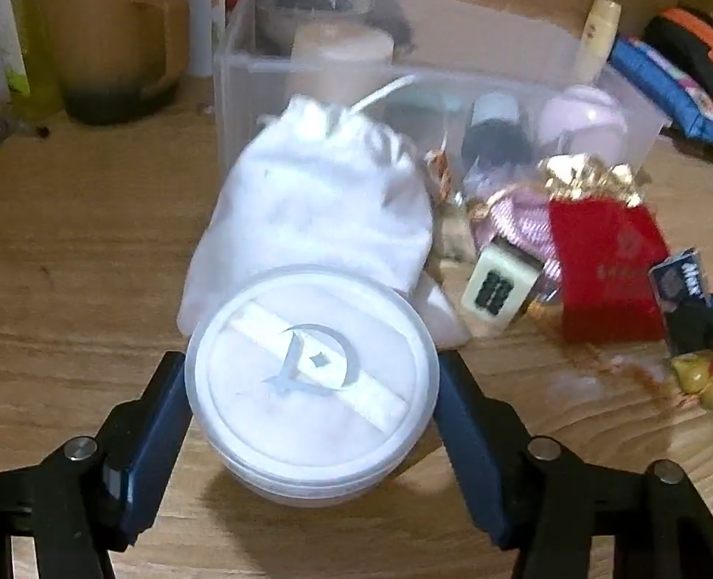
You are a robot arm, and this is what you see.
<question>Which one is deeper in the image, the red pouch at (603, 269) or the surface at (278, 446)?</question>
<answer>My answer is the red pouch at (603, 269).</answer>
<question>Determine whether the surface at (449, 261) or the round white lidded tub at (310, 384) is closer to the camera.</question>
<answer>the round white lidded tub at (310, 384)</answer>
<question>In terms of depth, which comes first from the camera: the surface at (649, 76) or the white drawstring pouch at (319, 203)?</question>
<answer>The nearer one is the white drawstring pouch at (319, 203).</answer>
<question>How far apart, point to point, are the red pouch at (603, 269) and the white drawstring pouch at (319, 203)?</question>
<answer>Straight line: 12.9 centimetres.</answer>
<question>I want to know how far the mahjong-like tile at (498, 288) is from the camera.</question>
<answer>I'd say 17.7 centimetres.</answer>
<question>Quick one: depth of the brown mug at (113, 39)?</question>
<answer>Close to 20.6 centimetres.</answer>
